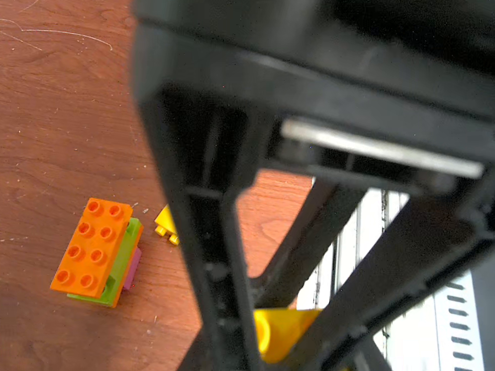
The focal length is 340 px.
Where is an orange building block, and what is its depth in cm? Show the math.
Location: (84, 269)
Edge pixels: (70, 239), (115, 256)
Apparent size = √((115 − 70)² + (256 − 239)²) = 48 px
Real size ≈ 3.4 cm
Distance from the camera = focal length × real size ÷ apparent size = 340 × 3.4 ÷ 48 = 24.1 cm
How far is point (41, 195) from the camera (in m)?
0.324
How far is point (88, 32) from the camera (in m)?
0.432
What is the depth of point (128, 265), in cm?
28.1
